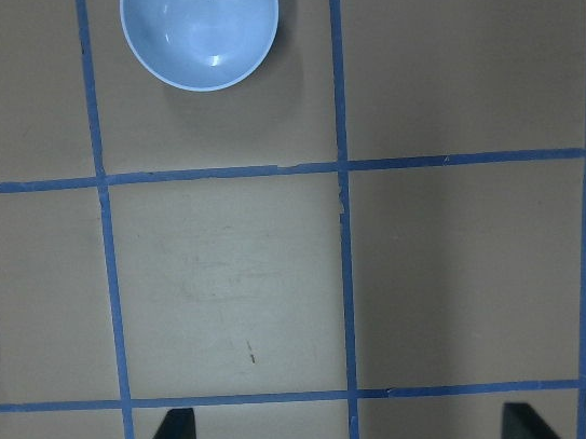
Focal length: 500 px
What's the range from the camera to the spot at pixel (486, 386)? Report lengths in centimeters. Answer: 51.3 cm
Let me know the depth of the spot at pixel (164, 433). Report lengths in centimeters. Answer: 12.8 cm
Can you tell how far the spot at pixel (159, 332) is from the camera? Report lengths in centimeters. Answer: 52.3 cm
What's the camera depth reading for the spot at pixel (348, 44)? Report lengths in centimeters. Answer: 48.2 cm
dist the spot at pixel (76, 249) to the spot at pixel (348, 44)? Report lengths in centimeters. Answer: 34.0 cm
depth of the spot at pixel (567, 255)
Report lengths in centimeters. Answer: 49.5 cm
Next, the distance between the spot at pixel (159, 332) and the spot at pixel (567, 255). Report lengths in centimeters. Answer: 42.4 cm
